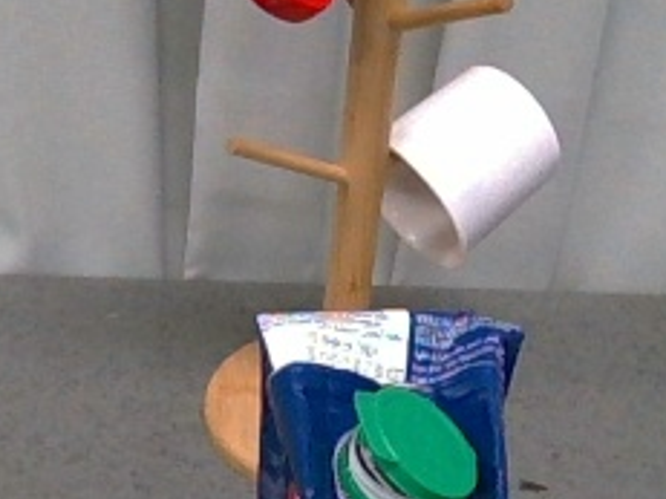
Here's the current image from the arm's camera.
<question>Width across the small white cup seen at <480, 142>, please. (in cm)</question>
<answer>The small white cup seen at <480, 142>: about 6.4 centimeters.</answer>
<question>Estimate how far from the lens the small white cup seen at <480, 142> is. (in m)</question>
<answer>I'd say 0.506 meters.</answer>
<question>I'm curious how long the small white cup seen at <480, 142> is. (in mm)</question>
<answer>Around 89 millimeters, longest side.</answer>
